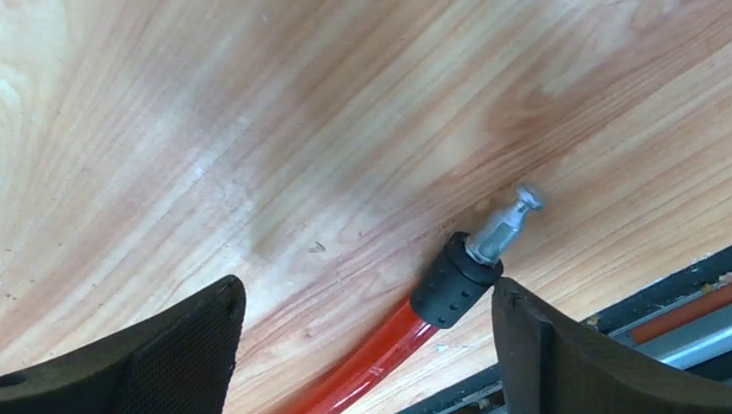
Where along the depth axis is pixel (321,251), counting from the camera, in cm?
15.7

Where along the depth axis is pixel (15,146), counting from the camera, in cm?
14.6

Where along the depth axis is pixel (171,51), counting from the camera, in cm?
12.7

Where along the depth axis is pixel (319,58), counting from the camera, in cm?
12.5

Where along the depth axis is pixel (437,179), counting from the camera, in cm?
14.0

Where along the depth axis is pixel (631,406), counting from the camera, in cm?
6.4

